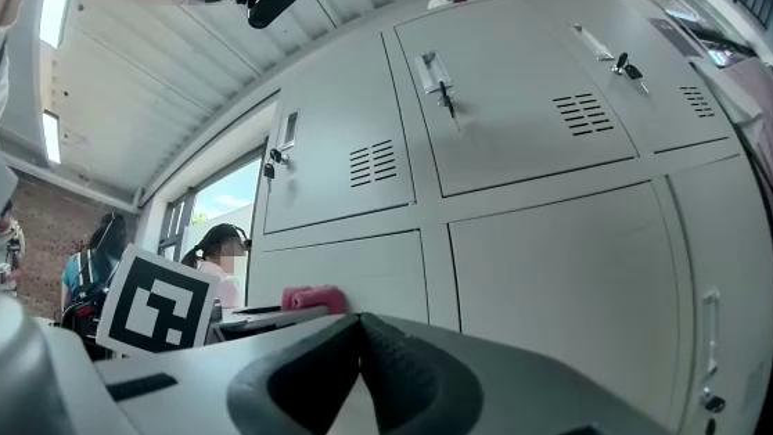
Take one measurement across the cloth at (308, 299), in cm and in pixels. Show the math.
Physical size ≈ 7.4 cm
Edge pixels: (281, 299), (347, 299)
Size in pixels = 347 − 281 = 66 px
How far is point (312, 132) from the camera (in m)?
0.369
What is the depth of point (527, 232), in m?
0.177
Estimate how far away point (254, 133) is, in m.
1.655
